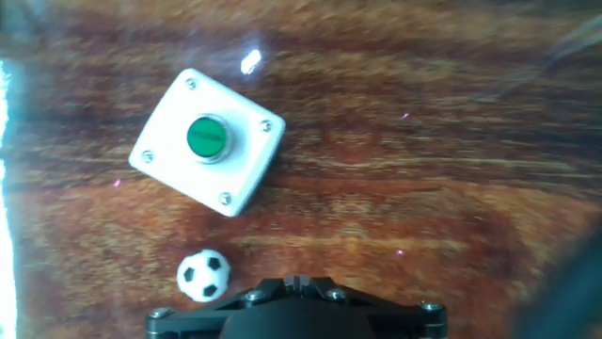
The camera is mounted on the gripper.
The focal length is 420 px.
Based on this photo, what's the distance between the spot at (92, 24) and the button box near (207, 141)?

Roughly 16.8 centimeters.

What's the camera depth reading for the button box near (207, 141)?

Roughly 24.8 centimeters.

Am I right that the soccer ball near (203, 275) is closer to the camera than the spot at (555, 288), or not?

Yes.

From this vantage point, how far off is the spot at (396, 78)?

Roughly 35.5 centimeters.

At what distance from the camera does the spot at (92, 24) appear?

Roughly 33.3 centimeters.

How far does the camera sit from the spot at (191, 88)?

Roughly 26.2 centimeters.

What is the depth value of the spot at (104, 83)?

Roughly 32.9 centimeters.

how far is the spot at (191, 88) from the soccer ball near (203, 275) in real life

Roughly 12.5 centimeters.

